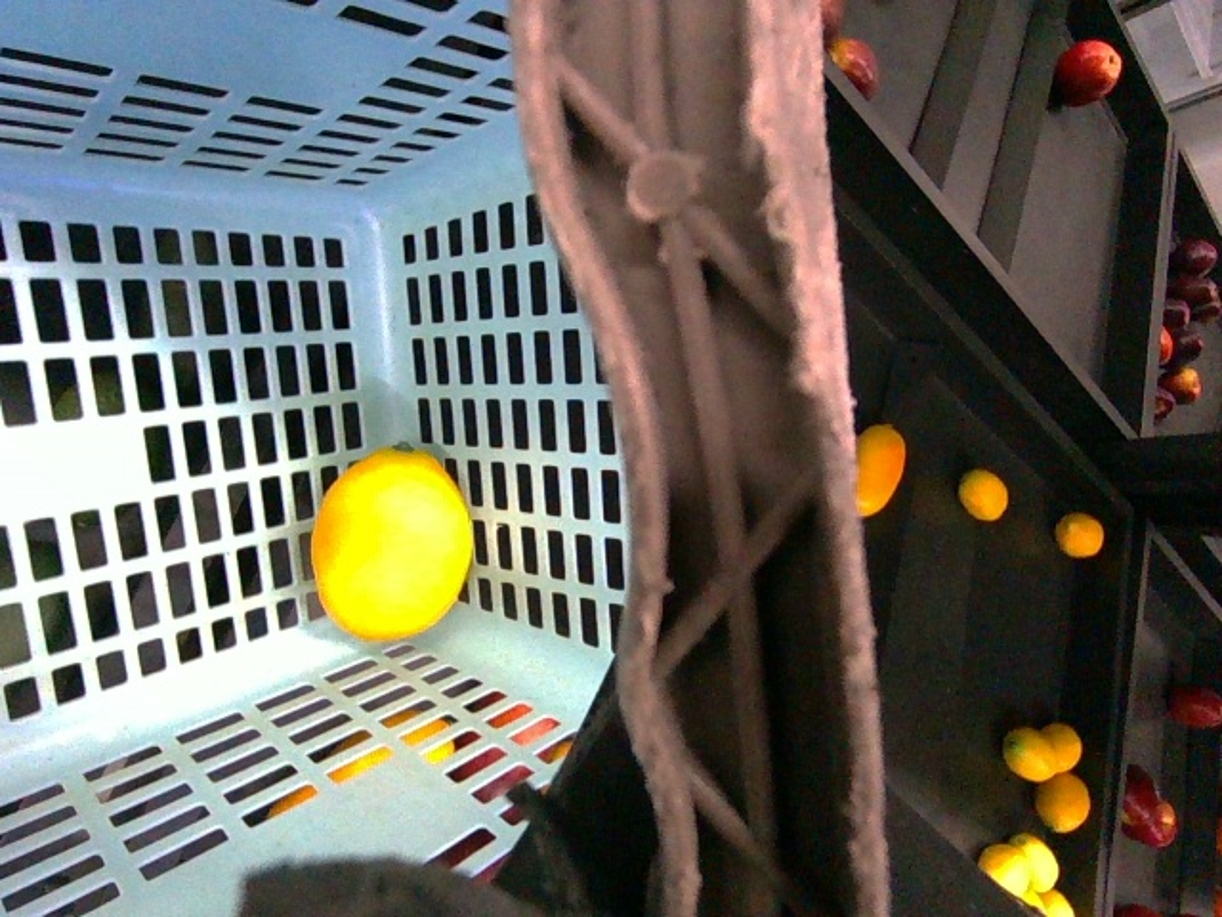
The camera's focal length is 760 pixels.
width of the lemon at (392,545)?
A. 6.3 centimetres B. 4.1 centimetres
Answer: A.
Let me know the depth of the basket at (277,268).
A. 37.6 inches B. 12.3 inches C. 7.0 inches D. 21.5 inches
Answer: B.
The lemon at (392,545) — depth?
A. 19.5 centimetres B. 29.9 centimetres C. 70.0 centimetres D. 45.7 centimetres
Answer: B.
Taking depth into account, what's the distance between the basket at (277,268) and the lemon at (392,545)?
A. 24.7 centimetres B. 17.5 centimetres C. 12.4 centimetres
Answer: C.
